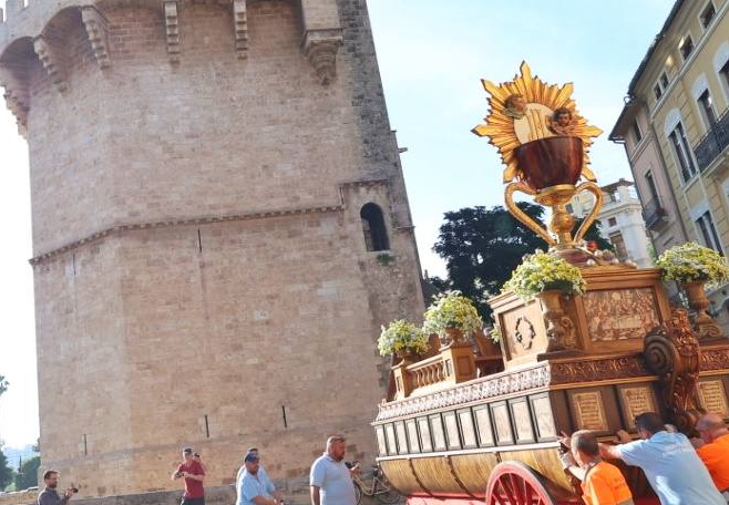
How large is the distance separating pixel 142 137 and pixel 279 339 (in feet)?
23.6

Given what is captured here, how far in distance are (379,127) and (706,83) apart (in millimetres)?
9698

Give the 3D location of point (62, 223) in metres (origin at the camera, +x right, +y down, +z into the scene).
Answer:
(-8.98, -0.90, 23.73)

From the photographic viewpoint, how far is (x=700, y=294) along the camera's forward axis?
591 centimetres

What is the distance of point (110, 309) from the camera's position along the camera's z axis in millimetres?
21752

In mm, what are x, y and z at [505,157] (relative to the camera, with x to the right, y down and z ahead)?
(1300, -869, 6751)

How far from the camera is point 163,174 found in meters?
22.5

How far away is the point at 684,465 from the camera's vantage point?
169 inches

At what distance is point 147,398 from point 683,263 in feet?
57.1

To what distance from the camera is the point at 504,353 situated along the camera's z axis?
6.19m

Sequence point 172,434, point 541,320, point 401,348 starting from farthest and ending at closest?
point 172,434, point 401,348, point 541,320

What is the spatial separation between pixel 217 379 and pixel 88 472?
429cm

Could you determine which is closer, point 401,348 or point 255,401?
point 401,348

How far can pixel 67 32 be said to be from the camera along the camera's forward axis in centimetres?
2396

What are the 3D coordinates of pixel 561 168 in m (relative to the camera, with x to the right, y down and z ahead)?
(1.76, -0.75, 6.53)

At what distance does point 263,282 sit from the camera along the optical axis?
21.9m

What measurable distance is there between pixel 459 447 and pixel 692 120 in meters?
18.2

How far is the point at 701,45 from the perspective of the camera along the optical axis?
64.8 ft

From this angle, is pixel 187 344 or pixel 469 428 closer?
pixel 469 428

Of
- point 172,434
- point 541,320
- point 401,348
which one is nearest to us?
point 541,320

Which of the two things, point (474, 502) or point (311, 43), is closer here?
point (474, 502)

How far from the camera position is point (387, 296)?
72.0 ft

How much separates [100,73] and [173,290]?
6975 millimetres
